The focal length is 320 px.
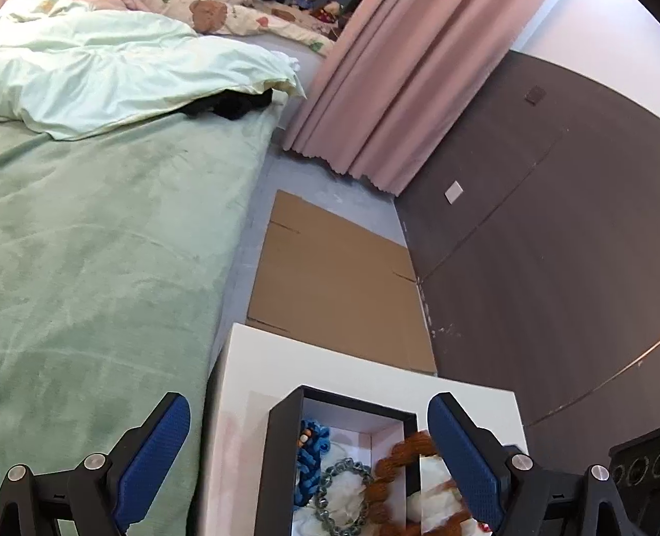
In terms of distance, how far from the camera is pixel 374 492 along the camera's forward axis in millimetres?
202

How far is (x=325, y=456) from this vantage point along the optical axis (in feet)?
0.728

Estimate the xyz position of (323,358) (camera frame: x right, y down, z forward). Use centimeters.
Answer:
(-0.6, 8.6, 29.3)

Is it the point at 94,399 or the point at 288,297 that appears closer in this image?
the point at 94,399

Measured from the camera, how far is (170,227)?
12.08 inches

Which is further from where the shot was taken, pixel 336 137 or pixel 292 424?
pixel 336 137

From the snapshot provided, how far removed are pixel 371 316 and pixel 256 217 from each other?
0.543 m

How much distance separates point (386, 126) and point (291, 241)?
799 millimetres

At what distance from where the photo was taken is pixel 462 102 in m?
1.358

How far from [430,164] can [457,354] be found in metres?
1.055

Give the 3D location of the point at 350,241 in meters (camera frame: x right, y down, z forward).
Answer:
(0.085, -0.111, 1.324)

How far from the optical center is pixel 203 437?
206 mm

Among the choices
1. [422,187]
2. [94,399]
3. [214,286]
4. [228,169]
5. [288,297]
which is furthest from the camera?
[422,187]

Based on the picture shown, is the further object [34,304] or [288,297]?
[288,297]

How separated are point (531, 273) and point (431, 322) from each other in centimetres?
46.7

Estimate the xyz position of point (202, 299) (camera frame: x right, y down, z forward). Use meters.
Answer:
(-0.117, 0.027, 0.273)

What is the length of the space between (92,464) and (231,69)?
2.238ft

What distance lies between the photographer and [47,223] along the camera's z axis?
0.221 m

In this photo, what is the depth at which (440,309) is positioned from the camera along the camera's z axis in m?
1.169

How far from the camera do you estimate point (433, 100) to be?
135.0cm

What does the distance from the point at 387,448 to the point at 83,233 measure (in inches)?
13.71

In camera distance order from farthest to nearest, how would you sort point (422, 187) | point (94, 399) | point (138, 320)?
point (422, 187) > point (138, 320) > point (94, 399)

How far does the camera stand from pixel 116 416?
0.163 metres
